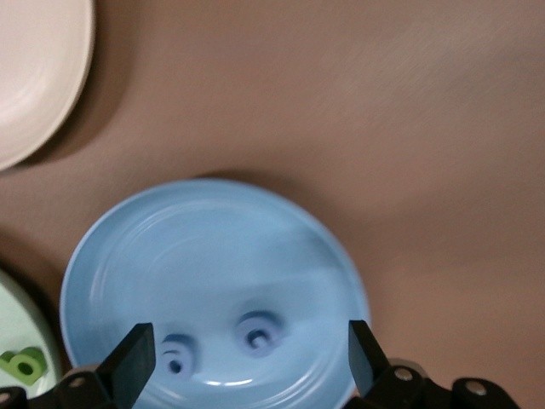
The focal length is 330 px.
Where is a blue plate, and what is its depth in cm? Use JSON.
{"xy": [249, 291], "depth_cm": 22.1}
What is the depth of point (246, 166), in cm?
20.8
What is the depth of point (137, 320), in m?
0.23
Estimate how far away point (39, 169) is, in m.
0.22
